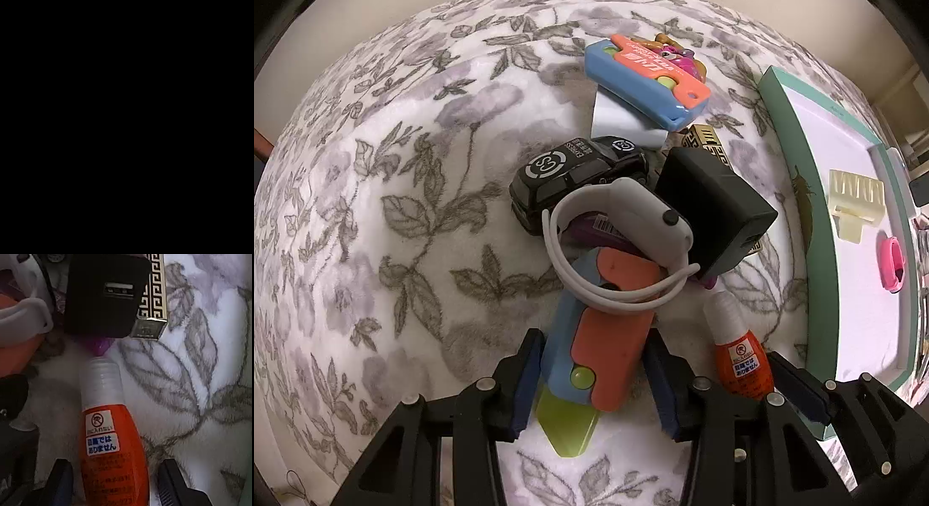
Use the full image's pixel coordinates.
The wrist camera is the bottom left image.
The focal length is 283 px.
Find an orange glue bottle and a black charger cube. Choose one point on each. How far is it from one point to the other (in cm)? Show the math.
Orange glue bottle: pixel (113, 459), depth ≈ 10.7 cm
Black charger cube: pixel (108, 284), depth ≈ 10.4 cm
Offset across the image ≈ 6.8 cm
Depth offset = 10.7 − 10.4 = 0.3 cm
Distance = √(offset across the image² + depth offset²) = √(6.8² + 0.3²) = 6.8 cm
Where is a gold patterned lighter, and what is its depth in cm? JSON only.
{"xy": [149, 271], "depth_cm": 10.1}
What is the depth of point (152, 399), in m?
0.132
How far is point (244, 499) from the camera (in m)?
0.109
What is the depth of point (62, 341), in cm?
14.2
